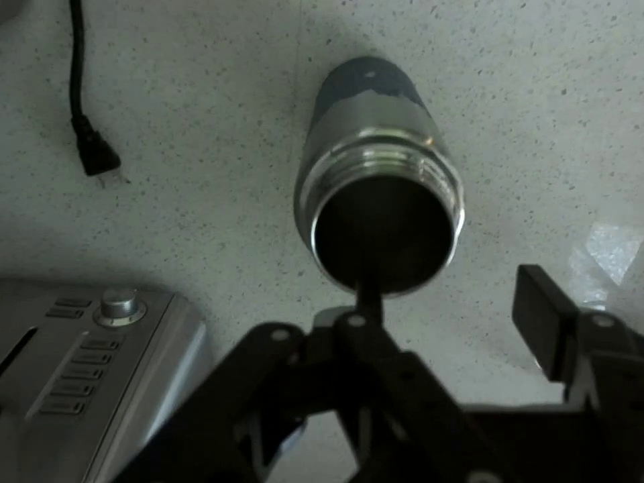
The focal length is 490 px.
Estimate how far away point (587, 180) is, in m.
0.400
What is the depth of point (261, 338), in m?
0.116
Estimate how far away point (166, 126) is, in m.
0.358
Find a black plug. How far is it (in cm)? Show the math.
Pixel: (99, 158)
Opposite edges: (84, 115), (104, 171)
Size in the image = √((104 - 84)² + (171 - 115)²) = 59 px
Real size ≈ 3.9 cm
Distance = focal length · real size / size in the image = 490 · 3.9 / 59 = 32.4 cm
